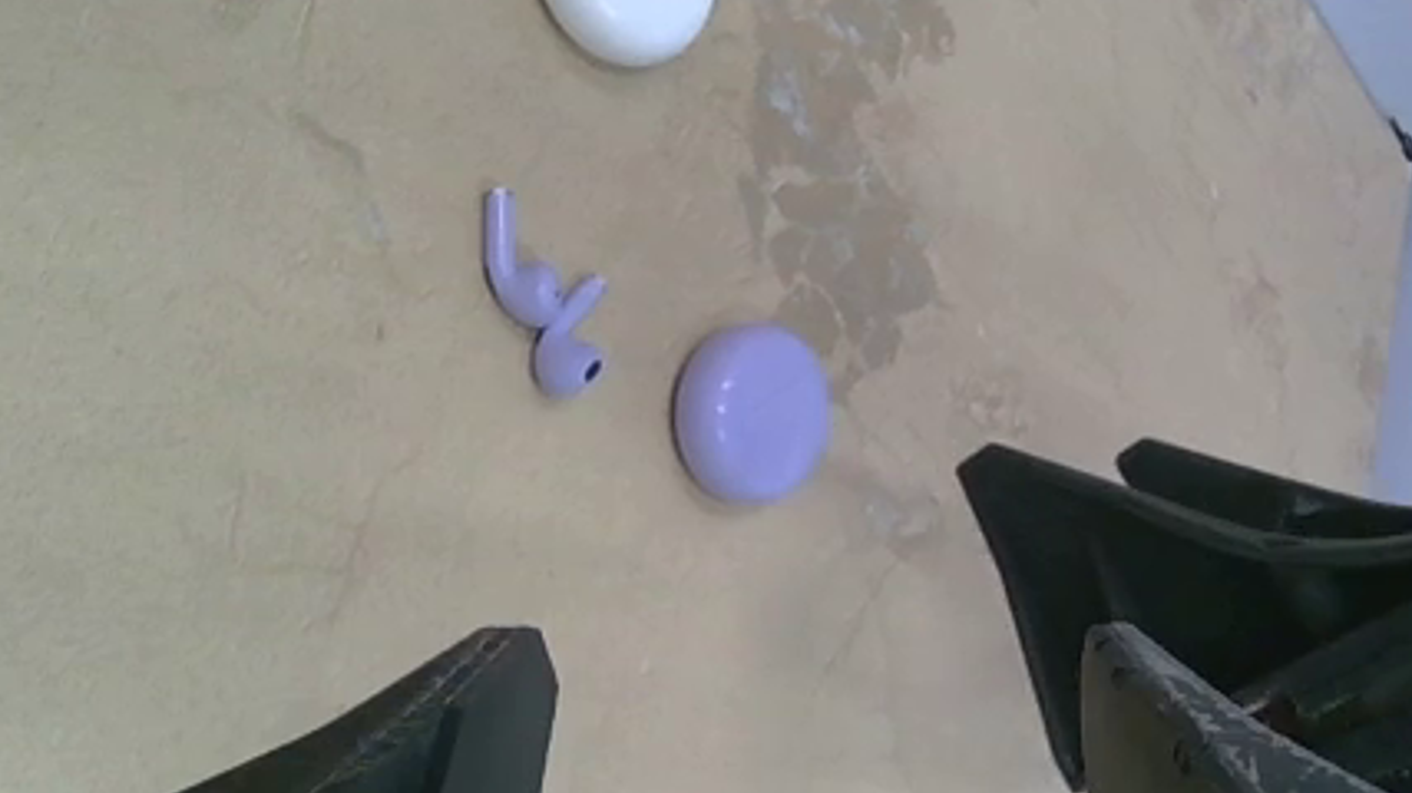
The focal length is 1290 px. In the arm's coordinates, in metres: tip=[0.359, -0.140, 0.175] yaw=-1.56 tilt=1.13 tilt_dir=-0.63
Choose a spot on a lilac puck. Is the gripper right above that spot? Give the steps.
Lilac puck: pixel (752, 391)
Going straight down, the gripper lands at: (176, 556)
Gap right in the picture ≈ 0.140 m
Gap up in the picture ≈ 0.033 m
Picture right, in the arm's axes = (cos(yaw), sin(yaw)) = (cos(-1.56), sin(-1.56)) = (0.011, -1.000)
Picture up, in the arm's axes = (-sin(yaw), cos(yaw)) = (1.000, 0.011)
Move = gap right · picture right + gap up · picture up = 0.140 · (0.011, -1.000) + 0.033 · (1.000, 0.011) = (0.035, -0.140) m
New position = tip + move = (0.359, -0.140) + (0.035, -0.140) = (0.394, -0.280) m
Length of the move = √(0.035² + (-0.140)²) = 0.144 m
Lined up (within 0.02 m)? 0.144 ≥ 0.02, so no
